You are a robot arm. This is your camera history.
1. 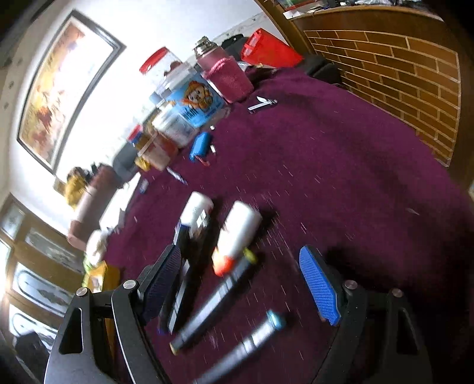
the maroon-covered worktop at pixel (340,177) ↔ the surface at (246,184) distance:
11.5 centimeters
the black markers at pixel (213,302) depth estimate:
14.7 centimeters
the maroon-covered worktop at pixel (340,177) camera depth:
14.8 centimeters
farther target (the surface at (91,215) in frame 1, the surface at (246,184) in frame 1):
the surface at (91,215) in frame 1
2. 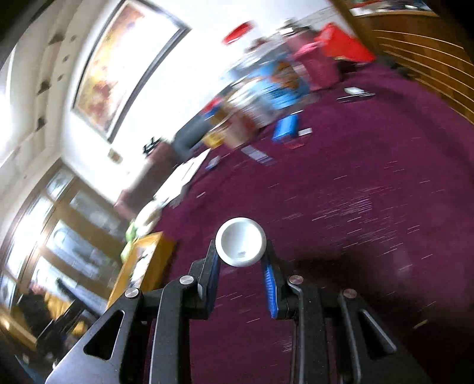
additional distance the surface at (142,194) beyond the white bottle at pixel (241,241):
139.0 centimeters
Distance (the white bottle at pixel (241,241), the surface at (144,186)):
169.1 centimeters
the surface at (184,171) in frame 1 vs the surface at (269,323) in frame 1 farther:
the surface at (184,171) in frame 1
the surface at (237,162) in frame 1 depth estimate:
26.3 centimeters
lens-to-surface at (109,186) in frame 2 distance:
277.8 centimeters
